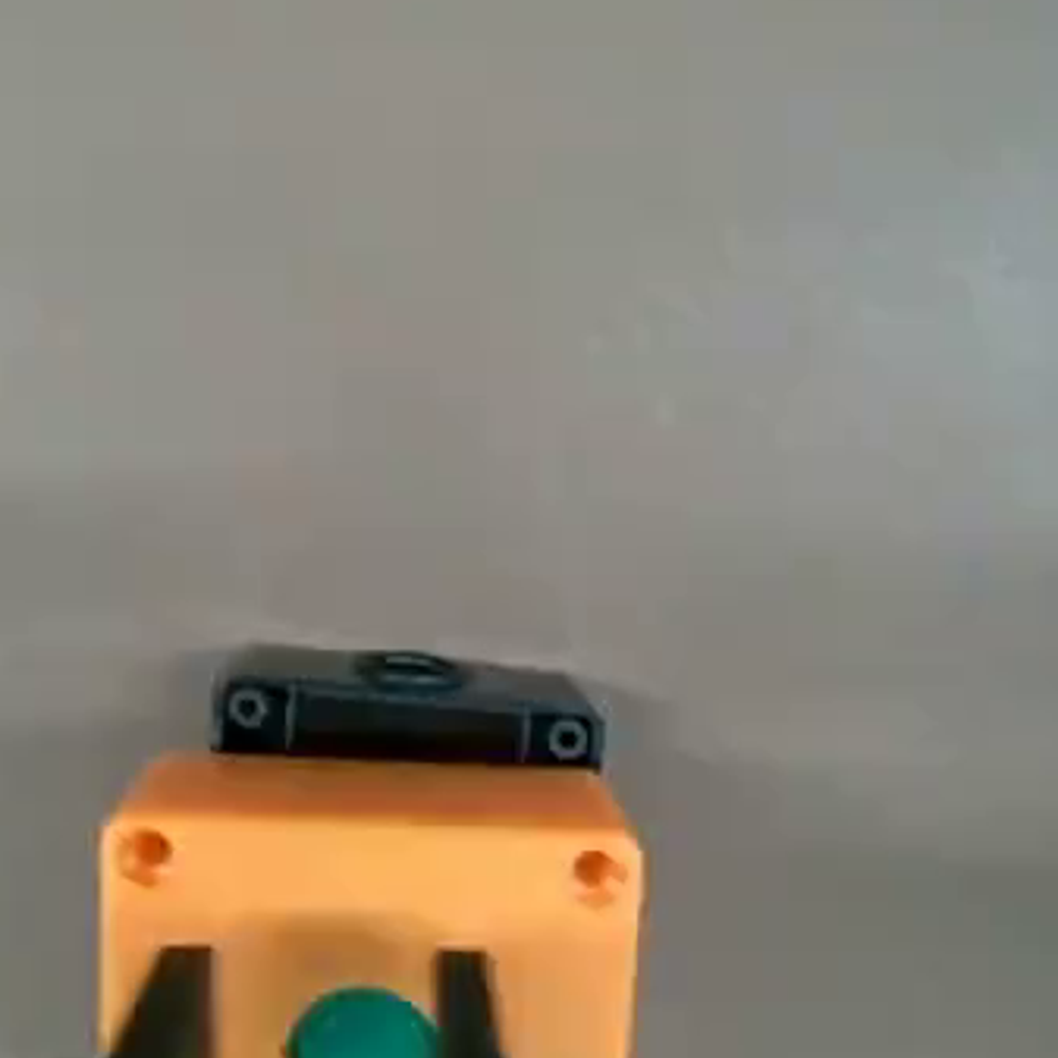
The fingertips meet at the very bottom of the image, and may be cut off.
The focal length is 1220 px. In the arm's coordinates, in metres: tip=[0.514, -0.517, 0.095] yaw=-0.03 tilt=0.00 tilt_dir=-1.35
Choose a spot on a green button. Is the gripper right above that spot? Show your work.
Green button: at (362, 1047)
Going straight down, the gripper lands at: (334, 962)
Offset right in the picture ≈ 0.004 m
Offset up in the picture ≈ -0.011 m
Picture right, in the arm's axes = (cos(yaw), sin(yaw)) = (cos(-0.03), sin(-0.03)) = (1.000, -0.030)
Picture up, in the arm's axes = (-sin(yaw), cos(yaw)) = (0.030, 1.000)
Move = offset right * picture right + offset up * picture up = 0.004 * (1.000, -0.030) + (-0.011) * (0.030, 1.000) = (0.004, -0.011) m
Target = tip + move = (0.514, -0.517) + (0.004, -0.011) = (0.518, -0.528) m
Distance to move = sqrt(0.004^2 + (-0.011)^2) = 0.012 m
Lined up (within 0.02 m)? 0.012 < 0.02, so yes
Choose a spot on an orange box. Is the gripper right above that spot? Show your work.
Orange box: at (328, 874)
Going straight down, the gripper lands at: (334, 962)
Offset right in the picture ≈ 0.000 m
Offset up in the picture ≈ 0.013 m
Picture right, in the arm's axes = (cos(yaw), sin(yaw)) = (cos(-0.03), sin(-0.03)) = (1.000, -0.030)
Picture up, in the arm's axes = (-sin(yaw), cos(yaw)) = (0.030, 1.000)
Move = offset right * picture right + offset up * picture up = 0.000 * (1.000, -0.030) + 0.013 * (0.030, 1.000) = (0.000, 0.013) m
Target = tip + move = (0.514, -0.517) + (0.000, 0.013) = (0.514, -0.504) m
Distance to move = sqrt(0.000^2 + 0.013^2) = 0.013 m
Lined up (within 0.02 m)? 0.013 < 0.02, so yes
